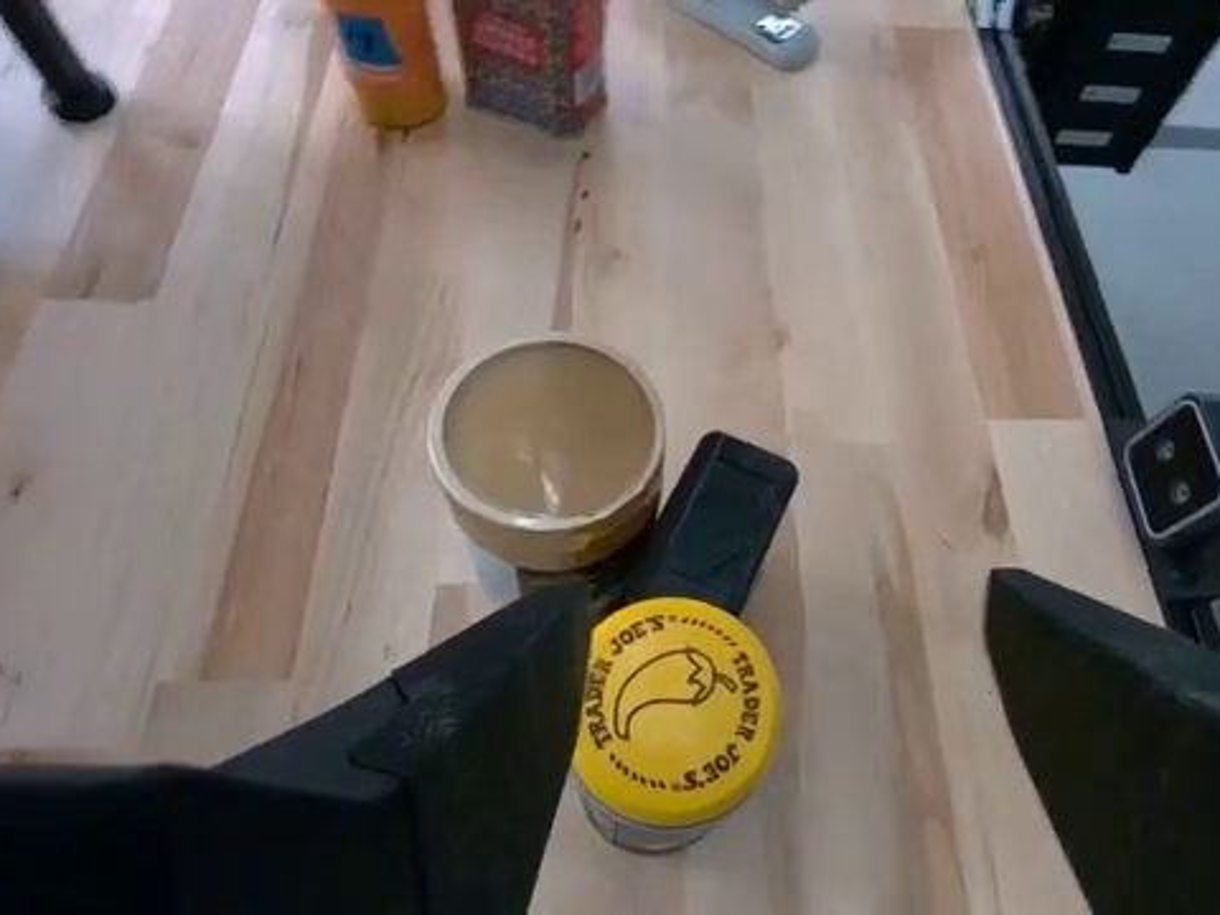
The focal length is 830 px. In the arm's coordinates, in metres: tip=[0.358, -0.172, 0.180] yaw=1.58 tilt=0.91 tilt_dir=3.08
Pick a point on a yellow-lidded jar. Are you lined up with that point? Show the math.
Yellow-lidded jar: pixel (674, 718)
Where the gripper would land if it went straight down: (728, 744)
Offset right in the image ≈ -0.011 m
Offset up in the image ≈ 0.005 m
Image right, in the arm's axes = (cos(yaw), sin(yaw)) = (cos(1.58), sin(1.58)) = (-0.009, 1.000)
Image up, in the arm's axes = (-sin(yaw), cos(yaw)) = (-1.000, -0.009)
Move = offset right · image right + offset up · image up = -0.011 · (-0.009, 1.000) + 0.005 · (-1.000, -0.009) = (-0.005, -0.011) m
Goal = tip + move = (0.358, -0.172) + (-0.005, -0.011) = (0.353, -0.183) m
Length of the move = √((-0.005)² + (-0.011)²) = 0.012 m
Lined up (within 0.02 m)? 0.012 < 0.02, so yes
